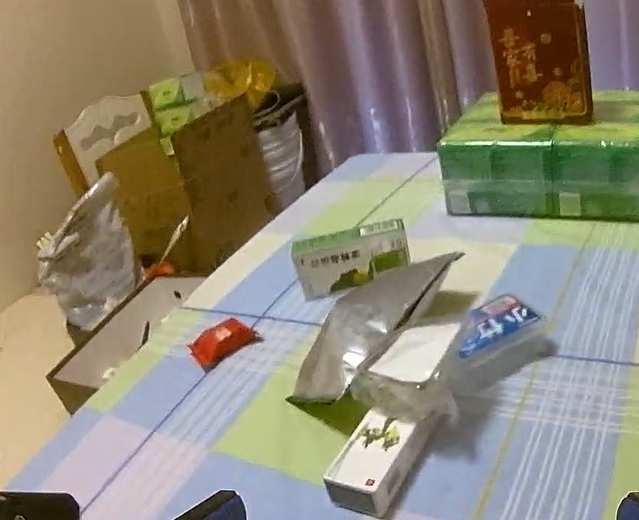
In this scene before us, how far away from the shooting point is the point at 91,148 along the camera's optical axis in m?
1.478

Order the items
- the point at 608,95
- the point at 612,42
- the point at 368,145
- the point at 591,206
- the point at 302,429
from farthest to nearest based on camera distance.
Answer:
the point at 368,145
the point at 612,42
the point at 608,95
the point at 591,206
the point at 302,429

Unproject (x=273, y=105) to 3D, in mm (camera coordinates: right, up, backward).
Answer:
(-148, 460, -1657)

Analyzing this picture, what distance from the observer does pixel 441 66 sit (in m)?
1.528

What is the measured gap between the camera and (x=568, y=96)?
1.866ft

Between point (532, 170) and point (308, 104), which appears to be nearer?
point (532, 170)

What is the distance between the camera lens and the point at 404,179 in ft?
2.596

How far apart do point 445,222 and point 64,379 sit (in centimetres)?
71.7

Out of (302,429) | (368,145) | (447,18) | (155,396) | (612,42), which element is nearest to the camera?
(302,429)

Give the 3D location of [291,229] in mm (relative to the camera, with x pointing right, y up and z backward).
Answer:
(-37, 40, -735)

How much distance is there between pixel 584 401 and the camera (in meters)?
0.352

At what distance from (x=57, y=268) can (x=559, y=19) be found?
1.092m

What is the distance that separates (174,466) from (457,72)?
1.400 metres

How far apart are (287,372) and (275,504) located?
0.142 metres

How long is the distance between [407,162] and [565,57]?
1.109ft

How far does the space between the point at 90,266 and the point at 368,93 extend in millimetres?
946

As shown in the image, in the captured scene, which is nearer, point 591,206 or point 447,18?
point 591,206

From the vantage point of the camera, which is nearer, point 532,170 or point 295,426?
point 295,426

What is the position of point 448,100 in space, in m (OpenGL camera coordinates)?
(0.351, 0.465, -1.570)

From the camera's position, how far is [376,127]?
1.730 metres

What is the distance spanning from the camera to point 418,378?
0.335 metres

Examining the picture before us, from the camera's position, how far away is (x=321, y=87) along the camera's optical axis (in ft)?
5.765

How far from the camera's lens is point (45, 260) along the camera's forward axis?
116.9 cm
